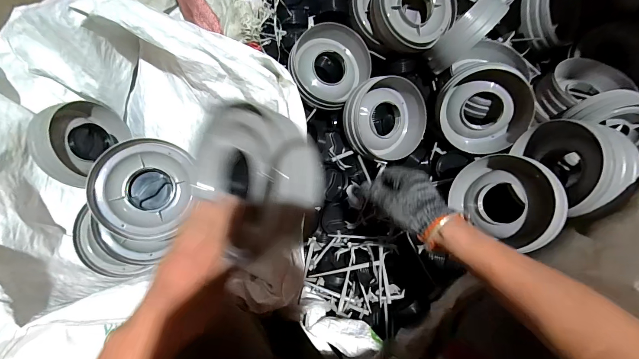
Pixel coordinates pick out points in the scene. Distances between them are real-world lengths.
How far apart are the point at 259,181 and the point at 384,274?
1.276ft

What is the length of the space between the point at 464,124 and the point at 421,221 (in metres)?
0.33

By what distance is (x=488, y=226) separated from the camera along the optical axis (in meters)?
0.53

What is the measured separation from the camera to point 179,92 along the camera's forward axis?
0.56 m

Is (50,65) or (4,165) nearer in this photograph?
(4,165)

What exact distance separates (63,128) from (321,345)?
60.5 cm

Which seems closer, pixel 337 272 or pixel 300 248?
pixel 300 248

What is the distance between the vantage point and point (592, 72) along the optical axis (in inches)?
26.03

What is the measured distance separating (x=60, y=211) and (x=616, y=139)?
93.4cm

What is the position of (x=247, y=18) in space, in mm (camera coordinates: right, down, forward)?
(-119, -265, 510)

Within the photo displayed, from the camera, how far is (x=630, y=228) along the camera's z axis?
420 mm

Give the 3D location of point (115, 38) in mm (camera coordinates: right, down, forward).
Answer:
(-377, -262, 574)

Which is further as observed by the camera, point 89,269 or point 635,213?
point 89,269

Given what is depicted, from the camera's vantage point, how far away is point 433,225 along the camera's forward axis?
35.4cm

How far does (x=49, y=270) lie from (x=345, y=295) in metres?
0.50

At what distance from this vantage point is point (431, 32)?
597mm

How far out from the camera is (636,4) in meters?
0.64

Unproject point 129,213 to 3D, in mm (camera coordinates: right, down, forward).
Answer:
(-291, 53, 475)

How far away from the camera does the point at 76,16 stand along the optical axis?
48.0 cm

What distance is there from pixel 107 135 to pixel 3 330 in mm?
424

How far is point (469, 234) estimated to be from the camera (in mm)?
337

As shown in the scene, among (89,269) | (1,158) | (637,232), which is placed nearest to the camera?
(637,232)

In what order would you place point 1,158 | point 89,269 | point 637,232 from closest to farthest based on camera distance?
point 637,232, point 1,158, point 89,269
